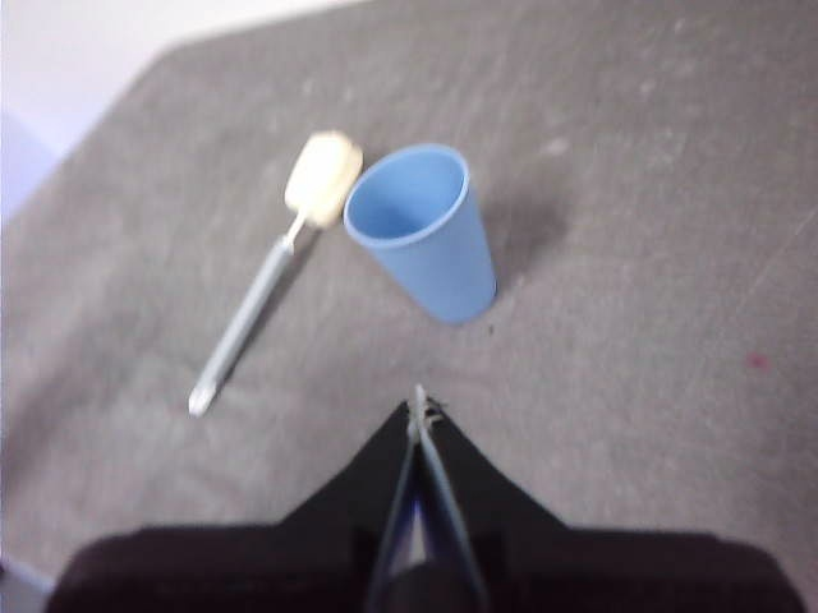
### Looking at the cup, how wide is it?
I'd say 0.071 m.

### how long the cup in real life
Approximately 0.118 m.

